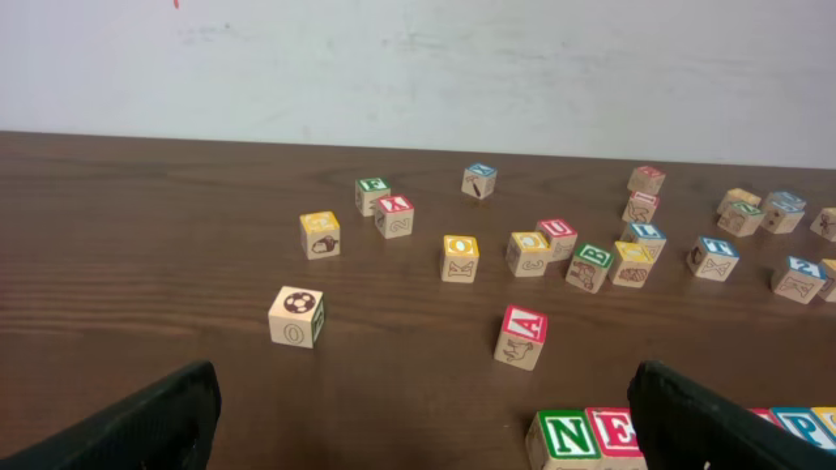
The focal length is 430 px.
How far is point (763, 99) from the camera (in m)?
0.637
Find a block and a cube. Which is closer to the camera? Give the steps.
Block: pixel (297, 311), depth ≈ 28.8 cm
Cube: pixel (320, 226), depth ≈ 37.4 cm
Depths: 28.8 < 37.4
Closer: block
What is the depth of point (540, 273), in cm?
39.4
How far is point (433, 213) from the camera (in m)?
0.471
